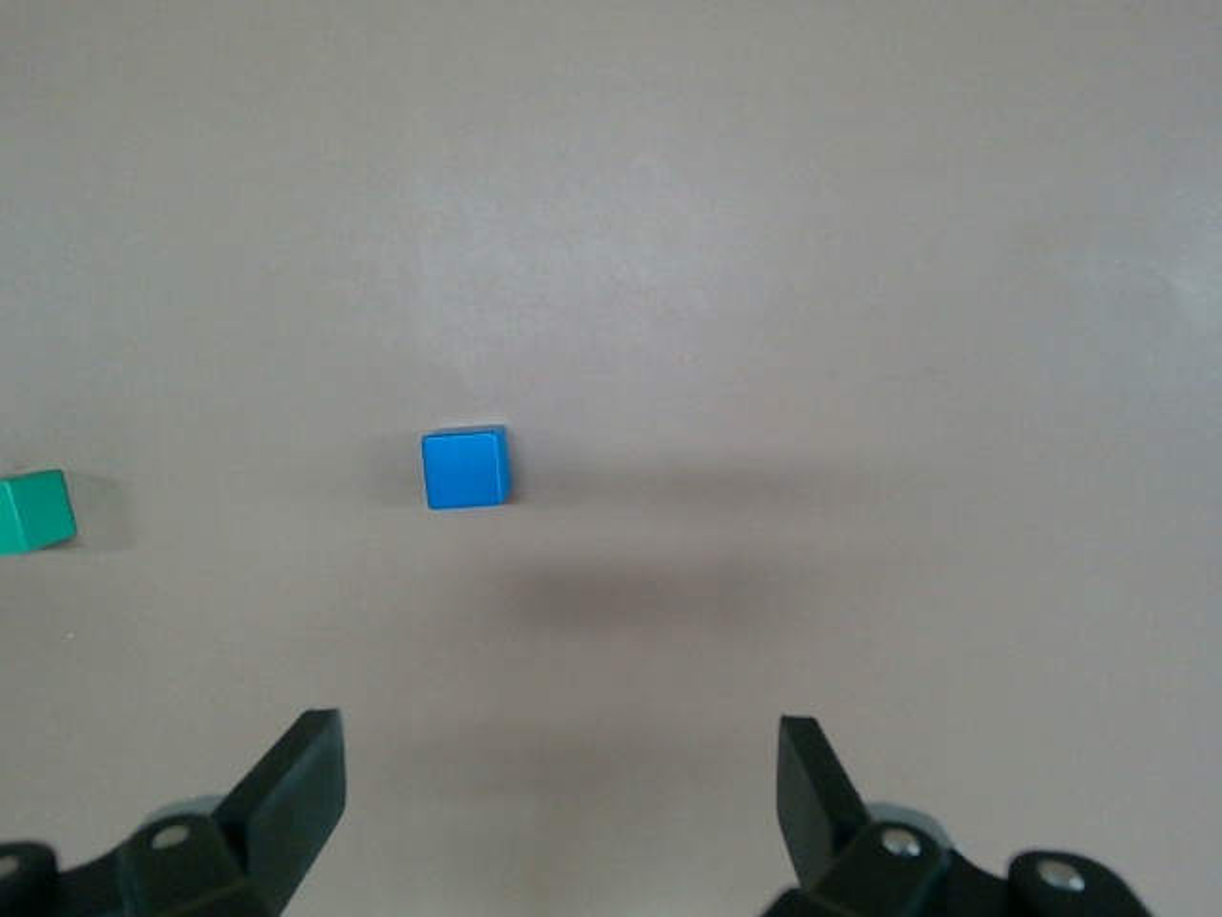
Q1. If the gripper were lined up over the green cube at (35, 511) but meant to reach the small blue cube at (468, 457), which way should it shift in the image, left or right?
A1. right

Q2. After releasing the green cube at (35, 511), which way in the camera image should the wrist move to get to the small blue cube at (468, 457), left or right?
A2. right

